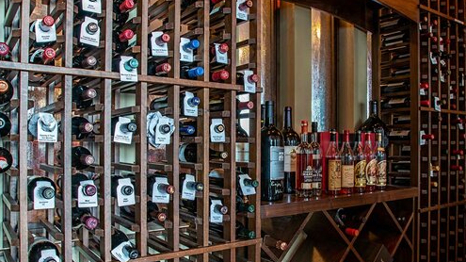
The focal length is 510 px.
Could you estimate how far the liquor bottle at (x=271, y=157) is from the camera? [meters]
1.74 metres
Which sits closer to the camera, the spot at pixel (x=338, y=63) or the spot at pixel (x=327, y=162), in this frame?
The spot at pixel (x=327, y=162)
The spot at pixel (x=320, y=179): less than 4 metres from camera?
Yes
What is the depth value of the spot at pixel (x=314, y=169)? [meters]
1.90 metres
Give me the direct distance from the spot at pixel (x=314, y=169) to the liquor bottle at (x=271, y=157). [meters]
0.23 metres
How much is the distance from the spot at pixel (x=338, y=63) to the spot at pixel (x=320, y=179)? [meters]
0.73 metres
